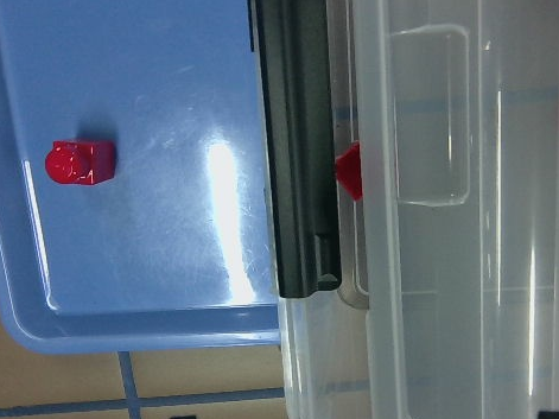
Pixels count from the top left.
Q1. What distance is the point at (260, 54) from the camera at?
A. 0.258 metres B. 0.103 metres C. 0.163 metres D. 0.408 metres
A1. A

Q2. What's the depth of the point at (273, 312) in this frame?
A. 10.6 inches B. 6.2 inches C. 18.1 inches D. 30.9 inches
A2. C

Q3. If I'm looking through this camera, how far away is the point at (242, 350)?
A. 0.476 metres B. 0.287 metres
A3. A

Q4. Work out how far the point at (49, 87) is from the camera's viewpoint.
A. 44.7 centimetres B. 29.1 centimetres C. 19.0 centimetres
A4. A

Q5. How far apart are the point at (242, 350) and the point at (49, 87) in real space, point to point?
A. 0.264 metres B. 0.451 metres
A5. A

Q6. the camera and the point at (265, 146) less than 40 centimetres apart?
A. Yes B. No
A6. A

